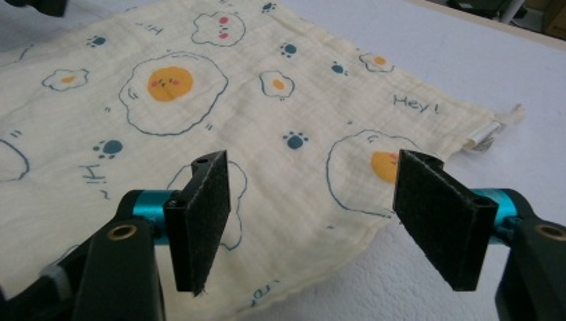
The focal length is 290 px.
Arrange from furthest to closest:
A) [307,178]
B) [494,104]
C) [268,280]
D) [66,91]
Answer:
1. [494,104]
2. [66,91]
3. [307,178]
4. [268,280]

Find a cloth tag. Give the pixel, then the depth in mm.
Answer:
(490, 134), 203 mm

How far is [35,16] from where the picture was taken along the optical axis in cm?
25.7

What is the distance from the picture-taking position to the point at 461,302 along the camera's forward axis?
0.132 m

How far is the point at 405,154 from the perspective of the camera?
10.0 cm

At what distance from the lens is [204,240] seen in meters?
0.081

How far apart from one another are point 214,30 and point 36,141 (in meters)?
0.164

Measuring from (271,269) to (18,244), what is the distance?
0.119 m

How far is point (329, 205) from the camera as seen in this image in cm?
15.9

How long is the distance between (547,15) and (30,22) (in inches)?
95.19

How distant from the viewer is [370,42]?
26.8cm

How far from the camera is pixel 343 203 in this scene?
0.160 metres

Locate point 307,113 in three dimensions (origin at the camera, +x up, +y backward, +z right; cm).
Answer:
(3.3, -20.3, 1.7)

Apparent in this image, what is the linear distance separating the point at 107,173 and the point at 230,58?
0.427 feet

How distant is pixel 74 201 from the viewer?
0.493 feet

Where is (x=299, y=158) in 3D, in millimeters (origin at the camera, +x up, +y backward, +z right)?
(1, -178, 10)

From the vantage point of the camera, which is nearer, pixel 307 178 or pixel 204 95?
pixel 307 178

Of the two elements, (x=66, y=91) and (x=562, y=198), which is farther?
(x=66, y=91)
